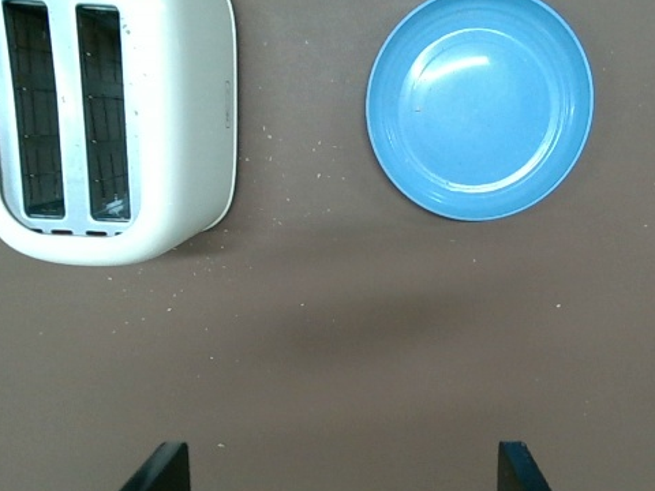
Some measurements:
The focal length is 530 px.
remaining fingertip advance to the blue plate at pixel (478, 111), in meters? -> ~0.330 m.
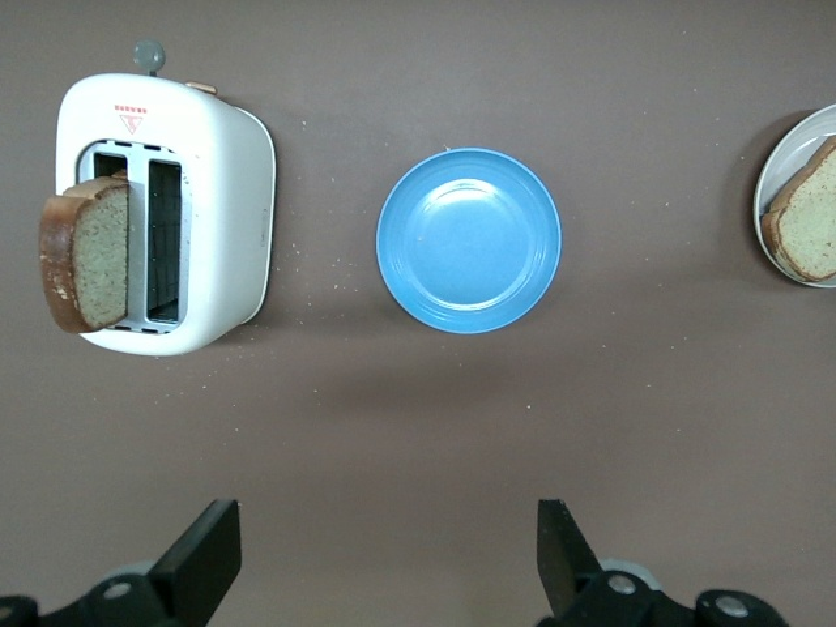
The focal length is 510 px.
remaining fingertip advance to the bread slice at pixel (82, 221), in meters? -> ~0.183 m.
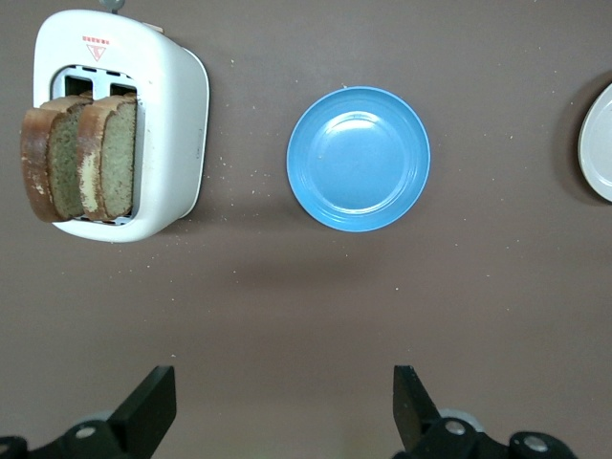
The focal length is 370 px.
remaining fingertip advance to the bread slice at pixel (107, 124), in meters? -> ~0.149 m.
